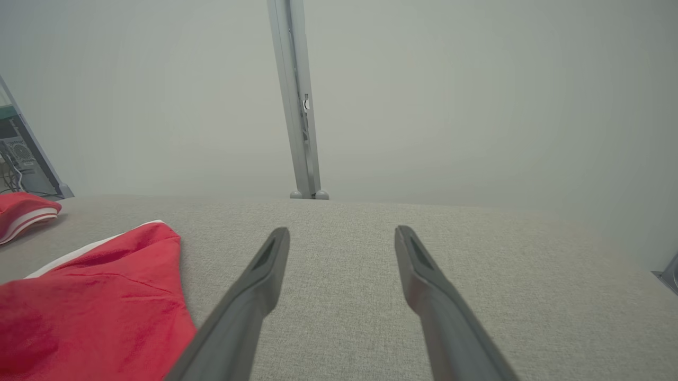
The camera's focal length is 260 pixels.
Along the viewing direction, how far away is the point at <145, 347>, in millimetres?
199 millimetres

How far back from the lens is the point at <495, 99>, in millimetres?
554 millimetres

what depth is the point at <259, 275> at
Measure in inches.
3.1 inches

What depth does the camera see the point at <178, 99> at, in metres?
0.694 metres

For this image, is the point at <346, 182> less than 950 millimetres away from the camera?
Yes

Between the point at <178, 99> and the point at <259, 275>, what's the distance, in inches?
31.7 inches

